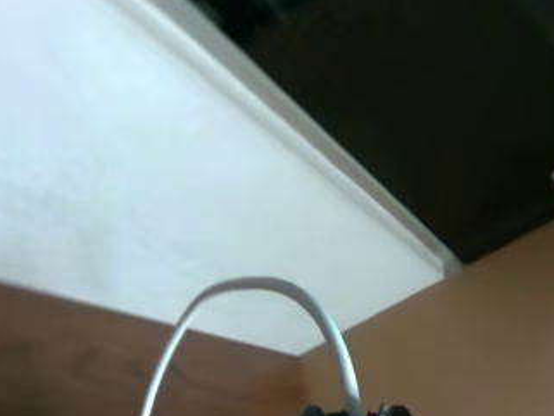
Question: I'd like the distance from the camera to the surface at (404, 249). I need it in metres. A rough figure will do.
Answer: 0.92 m

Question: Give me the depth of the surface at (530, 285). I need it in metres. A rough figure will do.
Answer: 0.96 m

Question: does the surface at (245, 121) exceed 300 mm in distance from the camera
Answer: Yes

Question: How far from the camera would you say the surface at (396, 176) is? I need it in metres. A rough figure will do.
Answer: 0.85 m

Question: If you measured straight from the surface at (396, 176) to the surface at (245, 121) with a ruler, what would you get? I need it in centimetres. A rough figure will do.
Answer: 34 cm

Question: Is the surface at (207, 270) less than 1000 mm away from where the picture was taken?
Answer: Yes

